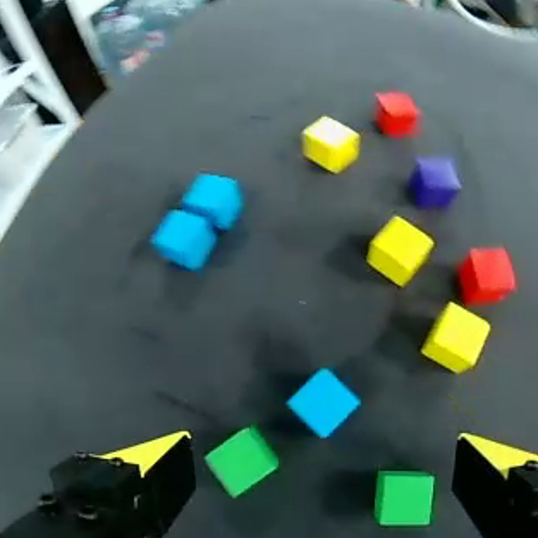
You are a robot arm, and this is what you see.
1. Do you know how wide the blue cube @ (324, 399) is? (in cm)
About 3.0 centimetres, judging by the image.
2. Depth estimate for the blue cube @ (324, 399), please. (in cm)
Roughly 20.1 centimetres from the viewpoint.
